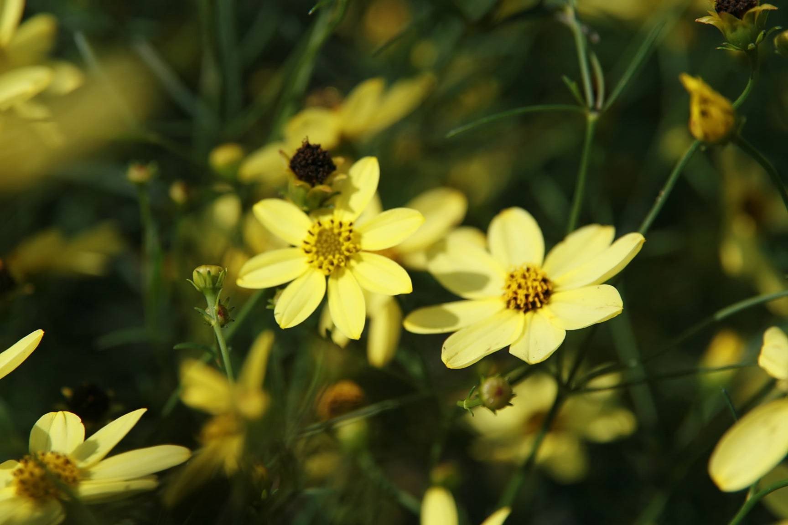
Query: From the image, estimate how long the yellow disc floret near 45,476 really is. Give it in millimetres. Number only.
Result: 11
Query: How long is the flower bud near 708,112? Give it in millimetres. Number only.
Result: 13
Query: Give me the depth of the thin stem near 515,113. Give it in millimetres. Number only.
Result: 201
Query: Measure longest side of the daisy-like flower near 522,288. Give it in millimetres. Number only.
Result: 45
Query: How long is it, the pale yellow petal near 451,316? Give it in millimetres. Number only.
Result: 19
